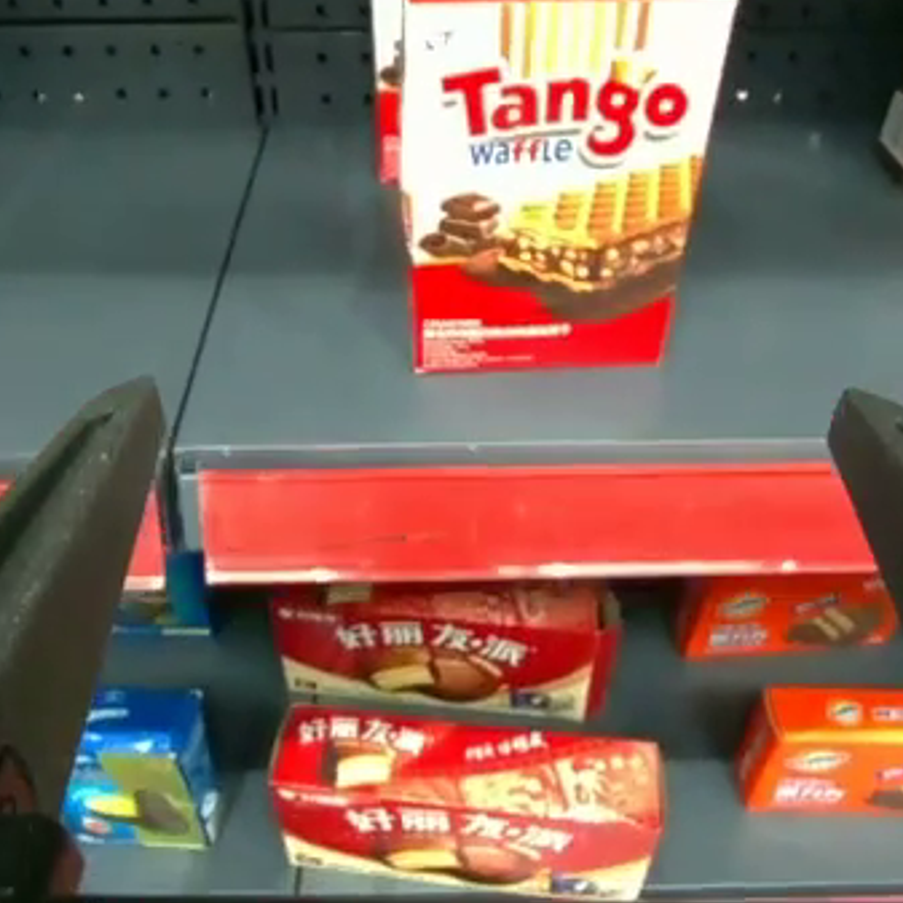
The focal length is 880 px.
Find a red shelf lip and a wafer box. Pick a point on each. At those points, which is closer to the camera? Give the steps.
Red shelf lip: pixel (692, 518), depth ≈ 30.5 cm
Wafer box: pixel (561, 46), depth ≈ 25.3 cm
Depths: 25.3 < 30.5
Closer to the camera: wafer box
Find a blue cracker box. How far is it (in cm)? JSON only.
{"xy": [143, 786], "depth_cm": 51.7}
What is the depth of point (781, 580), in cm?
62.8
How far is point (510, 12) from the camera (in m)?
0.24
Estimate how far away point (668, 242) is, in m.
0.30
